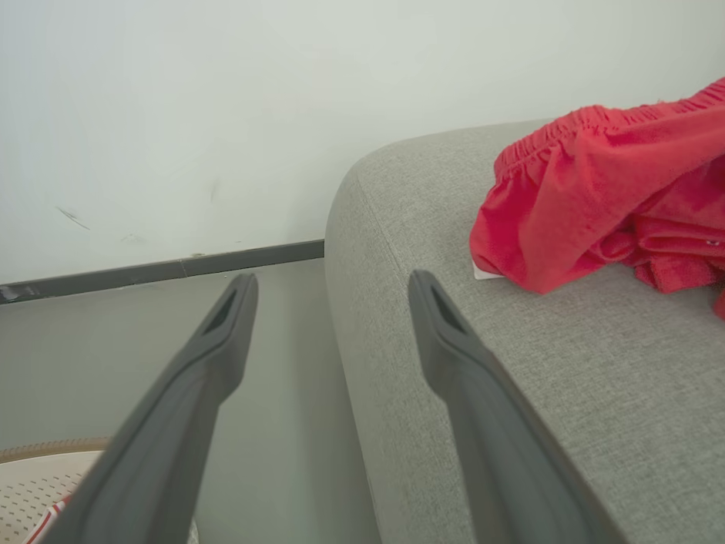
Question: Would you say the spot at pixel column 462, row 29 or the spot at pixel column 206, row 357 is farther from the camera?
Answer: spot at pixel column 462, row 29

Question: camera to the spot at pixel column 262, row 216 distance pls
Answer in m. Leave out the unit.
Answer: 0.750

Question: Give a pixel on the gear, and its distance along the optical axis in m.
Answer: Not in view.

Question: At which pixel can you see a dark skirting strip, and how far away, in m?
Answer: column 126, row 276, 0.755 metres

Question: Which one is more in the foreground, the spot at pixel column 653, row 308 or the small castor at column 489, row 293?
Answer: Small castor not visible.

